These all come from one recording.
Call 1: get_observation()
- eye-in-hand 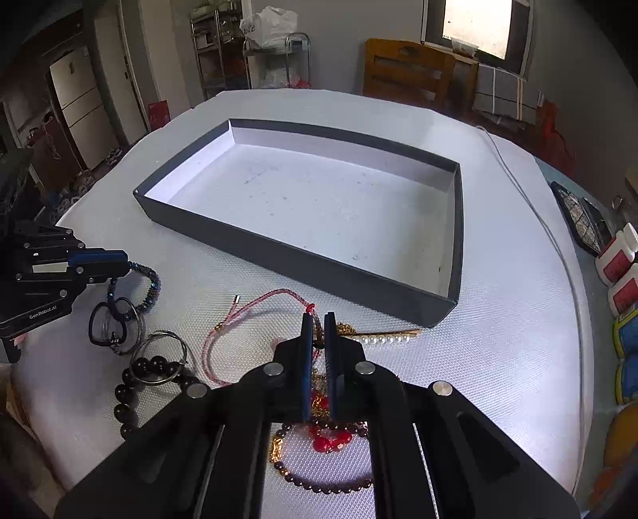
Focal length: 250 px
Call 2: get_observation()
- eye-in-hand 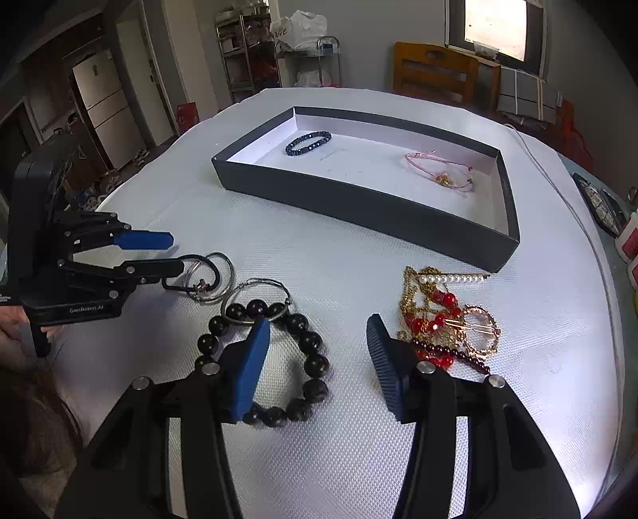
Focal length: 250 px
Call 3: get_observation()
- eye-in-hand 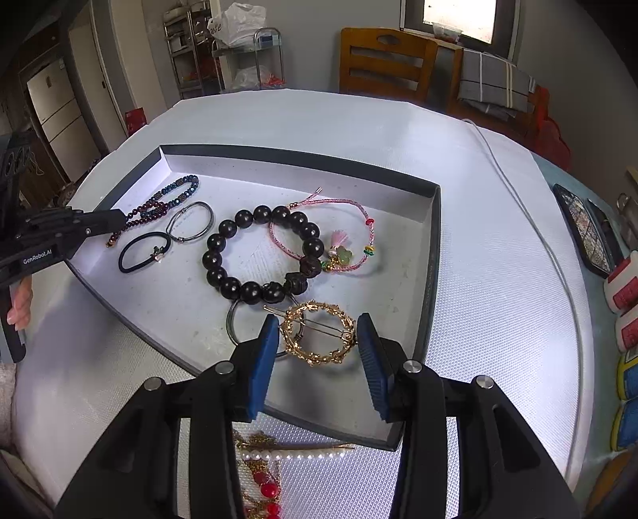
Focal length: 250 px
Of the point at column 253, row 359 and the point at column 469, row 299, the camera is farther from the point at column 469, row 299.
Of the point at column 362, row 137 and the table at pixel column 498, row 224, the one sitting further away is the point at column 362, row 137.
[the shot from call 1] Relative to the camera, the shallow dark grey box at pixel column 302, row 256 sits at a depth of 15 centimetres.
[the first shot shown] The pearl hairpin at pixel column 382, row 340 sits 15 centimetres from the camera.
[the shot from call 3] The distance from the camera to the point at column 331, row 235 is 18 centimetres.
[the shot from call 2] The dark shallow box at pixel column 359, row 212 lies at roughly 19 centimetres from the camera.
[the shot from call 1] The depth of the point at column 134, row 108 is 198 centimetres.
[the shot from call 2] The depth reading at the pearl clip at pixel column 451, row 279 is 16 centimetres.
